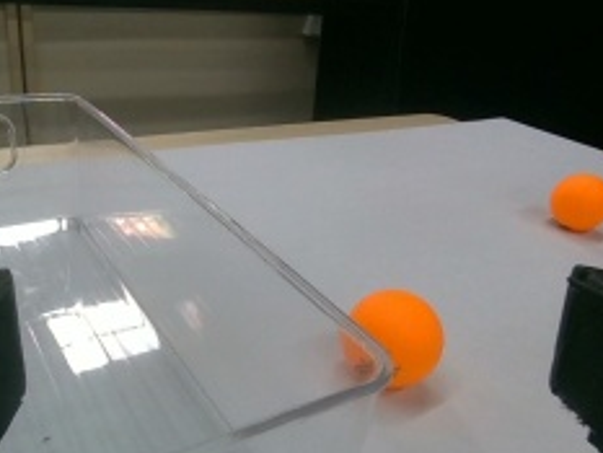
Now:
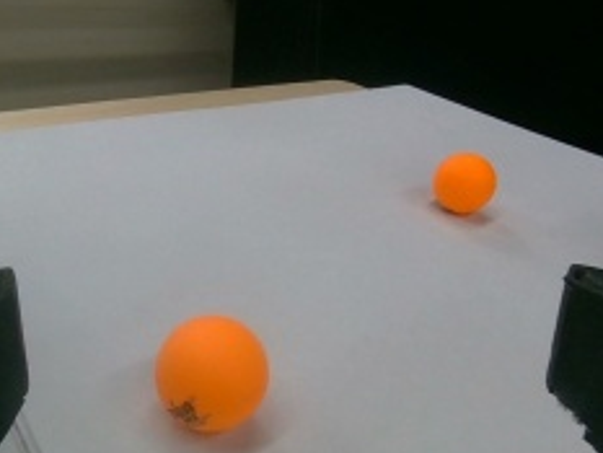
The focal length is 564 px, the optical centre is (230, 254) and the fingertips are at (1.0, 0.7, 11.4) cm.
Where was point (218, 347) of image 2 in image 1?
[404, 314]
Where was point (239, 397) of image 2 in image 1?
[422, 358]
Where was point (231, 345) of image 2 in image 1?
[415, 314]
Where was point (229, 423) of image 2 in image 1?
[410, 380]
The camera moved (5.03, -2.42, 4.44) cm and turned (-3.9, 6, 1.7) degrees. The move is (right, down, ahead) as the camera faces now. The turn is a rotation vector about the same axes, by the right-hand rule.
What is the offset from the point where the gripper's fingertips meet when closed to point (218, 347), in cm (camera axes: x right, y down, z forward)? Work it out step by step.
In image 1: (404, 314)
Lens distortion: small
Without the rotation = (404, 314) rotated by (3.9, -6, -1.7) degrees = (342, 270)
Parallax in x = 342 − 218 = 124 px
Pixels from centre = 342 − 230 = 112 px
Depth = (focal length × move right − pixels from centre × move ahead) / parallax = (564 × 5.03 − 112 × 4.44) / 124 = (2836.92 − 497.28) / 124 = 2339.64 / 124 = 18.9 cm
Right of the camera = (x − centre x) × depth / focal length = (218 − 230) × 18.9 / 564 = -0.4 cm
Down from the camera = (y − centre y) × depth / focal length = (347 − 254) × 18.9 / 564 = 3.1 cm
Offset = (right, down, depth) − fingertips = (-0.4, 3.1, 18.9) − (1.0, 0.7, 11.4) = (-1.4, 2.4, 7.5) cm
Between the fingers? no
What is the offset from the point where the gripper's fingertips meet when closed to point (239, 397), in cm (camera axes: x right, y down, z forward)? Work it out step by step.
In image 1: (422, 358)
Lens distortion: small
Without the rotation = (422, 358) rotated by (3.9, -6, -1.7) degrees = (359, 312)
Parallax in x = 359 − 239 = 120 px
Pixels from centre = 359 − 230 = 129 px
Depth = (focal length × move right − pixels from centre × move ahead) / parallax = (564 × 5.03 − 129 × 4.44) / 120 = (2836.92 − 572.76) / 120 = 2264.16 / 120 = 18.9 cm
Right of the camera = (x − centre x) × depth / focal length = (239 − 230) × 18.9 / 564 = 0.3 cm
Down from the camera = (y − centre y) × depth / focal length = (397 − 254) × 18.9 / 564 = 4.8 cm
Offset = (right, down, depth) − fingertips = (0.3, 4.8, 18.9) − (1.0, 0.7, 11.4) = (-0.7, 4.1, 7.5) cm
Between the fingers? no
